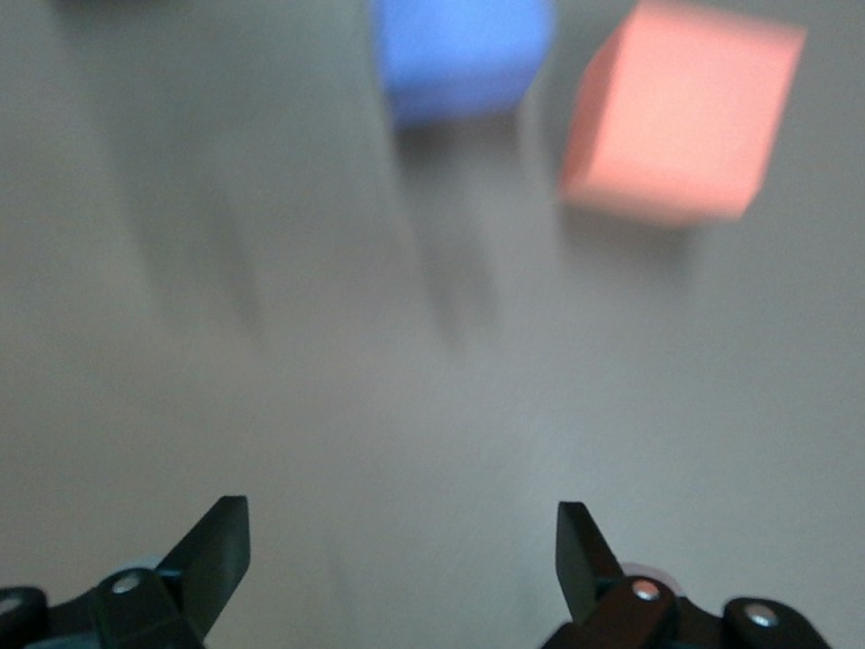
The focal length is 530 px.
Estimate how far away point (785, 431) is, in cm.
26.8
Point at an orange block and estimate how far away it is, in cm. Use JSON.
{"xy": [683, 93], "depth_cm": 19.0}
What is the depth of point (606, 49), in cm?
21.8
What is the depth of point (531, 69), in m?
0.22
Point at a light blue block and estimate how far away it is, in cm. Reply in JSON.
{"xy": [454, 57], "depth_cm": 19.2}
